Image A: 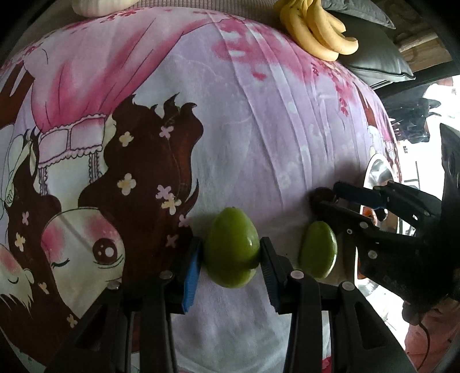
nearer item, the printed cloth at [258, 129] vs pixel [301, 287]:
pixel [301, 287]
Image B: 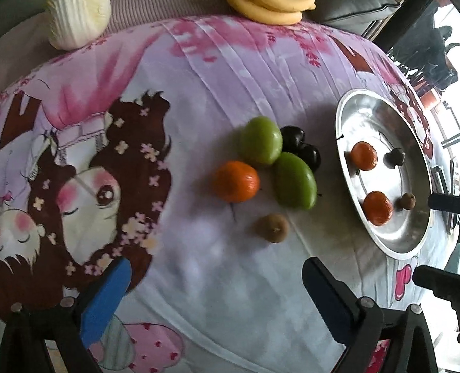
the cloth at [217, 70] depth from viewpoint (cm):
22.0
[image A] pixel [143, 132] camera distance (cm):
11.7
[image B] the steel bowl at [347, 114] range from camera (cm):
23.6
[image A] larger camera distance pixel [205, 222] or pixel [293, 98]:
pixel [293, 98]
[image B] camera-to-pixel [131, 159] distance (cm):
17.8
